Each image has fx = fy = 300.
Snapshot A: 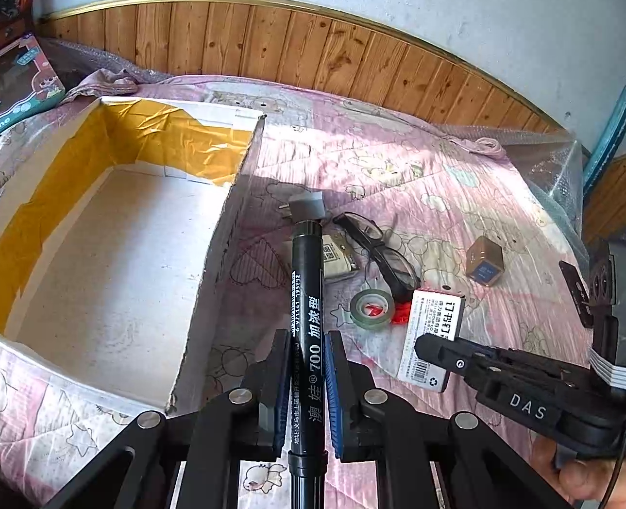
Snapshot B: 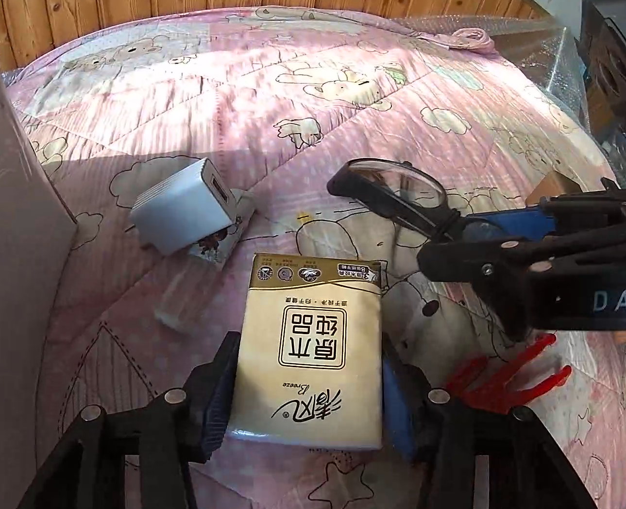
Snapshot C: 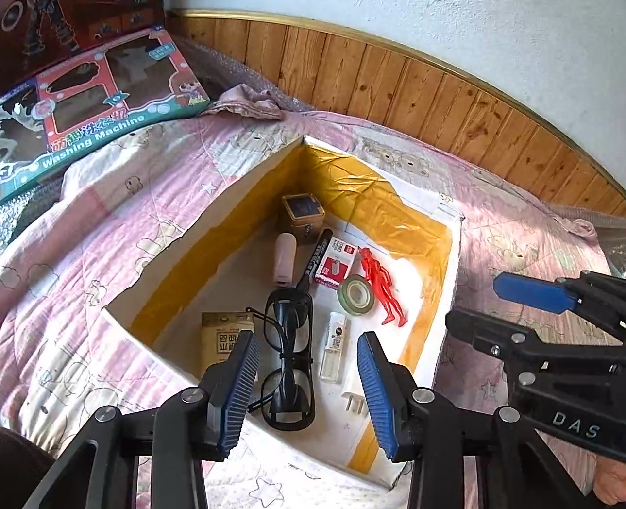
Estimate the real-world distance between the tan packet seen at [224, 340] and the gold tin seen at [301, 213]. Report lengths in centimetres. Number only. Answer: 18.0
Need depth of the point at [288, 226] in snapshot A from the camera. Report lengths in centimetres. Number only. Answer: 37.5
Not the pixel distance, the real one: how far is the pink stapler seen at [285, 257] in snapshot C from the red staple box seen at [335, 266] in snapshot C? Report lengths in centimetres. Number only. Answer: 6.6
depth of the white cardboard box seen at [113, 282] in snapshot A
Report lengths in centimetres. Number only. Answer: 26.3
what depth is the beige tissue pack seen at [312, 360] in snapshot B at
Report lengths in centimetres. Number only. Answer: 9.7
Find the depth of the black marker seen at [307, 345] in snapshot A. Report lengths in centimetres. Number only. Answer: 11.5
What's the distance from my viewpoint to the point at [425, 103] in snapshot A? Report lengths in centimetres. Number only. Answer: 68.0
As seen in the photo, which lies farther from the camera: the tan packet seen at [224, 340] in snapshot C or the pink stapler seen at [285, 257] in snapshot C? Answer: pink stapler
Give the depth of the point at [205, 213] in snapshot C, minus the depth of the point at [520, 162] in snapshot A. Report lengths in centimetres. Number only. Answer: -53.7
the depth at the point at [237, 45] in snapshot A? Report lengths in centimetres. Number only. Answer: 55.0
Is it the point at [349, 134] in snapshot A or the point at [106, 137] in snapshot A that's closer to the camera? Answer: point at [106, 137] in snapshot A
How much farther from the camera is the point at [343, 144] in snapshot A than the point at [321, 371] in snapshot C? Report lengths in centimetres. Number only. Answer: 25.1
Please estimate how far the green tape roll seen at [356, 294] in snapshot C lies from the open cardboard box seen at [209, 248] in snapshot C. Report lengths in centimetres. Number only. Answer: 17.7
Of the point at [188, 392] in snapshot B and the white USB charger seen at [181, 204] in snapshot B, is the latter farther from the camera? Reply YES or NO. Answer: YES.
